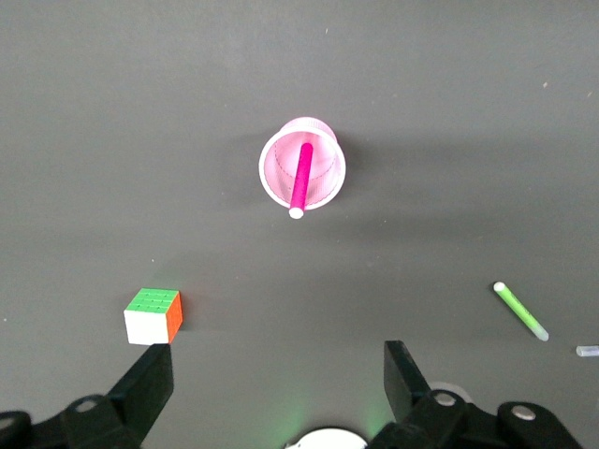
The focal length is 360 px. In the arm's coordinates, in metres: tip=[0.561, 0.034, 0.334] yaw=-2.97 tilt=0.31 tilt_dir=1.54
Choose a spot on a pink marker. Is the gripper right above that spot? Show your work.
Pink marker: at (302, 175)
Where the gripper would land: (305, 205)
Offset right in the picture ≈ -0.005 m
Offset up in the picture ≈ 0.025 m
Picture right, in the arm's axes = (cos(yaw), sin(yaw)) = (cos(-2.97), sin(-2.97)) = (-0.985, -0.171)
Picture up, in the arm's axes = (-sin(yaw), cos(yaw)) = (0.171, -0.985)
Move = offset right · picture right + offset up · picture up = -0.005 · (-0.985, -0.171) + 0.025 · (0.171, -0.985) = (0.009, -0.024) m
Goal = tip + move = (0.561, 0.034) + (0.009, -0.024) = (0.570, 0.010) m
Length of the move = √(0.009² + (-0.024)²) = 0.026 m
Lined up (within 0.02 m)? 0.026 ≥ 0.02, so no
